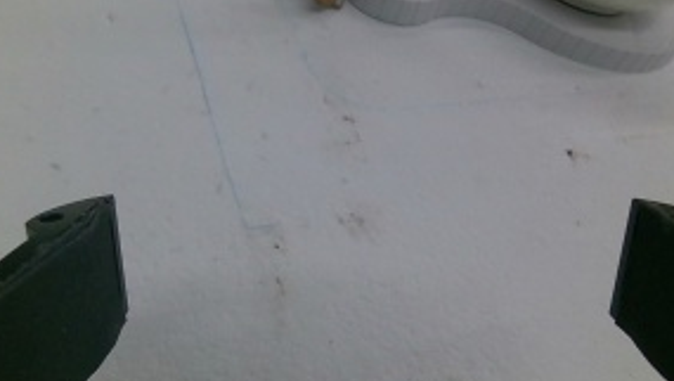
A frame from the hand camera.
As the crow flies, the surface at (242, 325) to the surface at (464, 332) is 0.080 m.
The camera is separated from the surface at (462, 76) by 0.278 m.
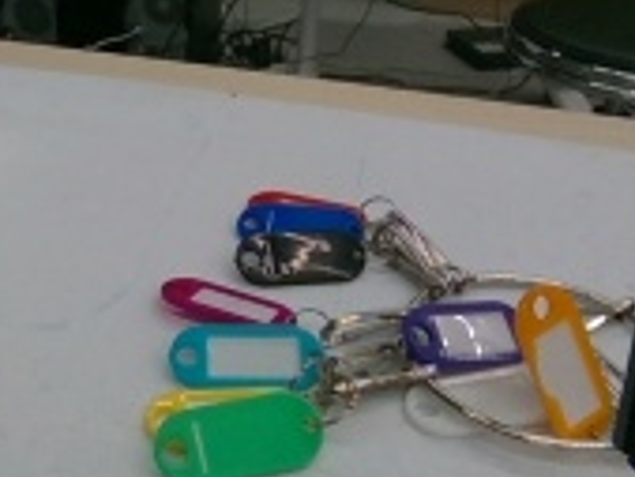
As the crow flies, the tagged keys seen at (370, 328) to the surface at (542, 264) is 0.084 m.
The camera is separated from the tagged keys seen at (370, 328) by 0.272 m.
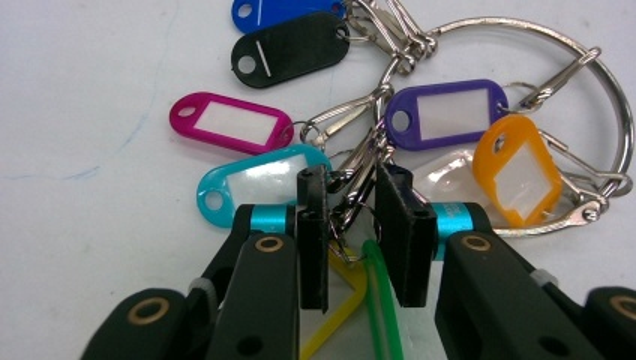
As the crow flies, the surface at (431, 342) to the surface at (329, 314) is 0.033 m.
The camera is separated from the surface at (329, 314) by 0.095 m.
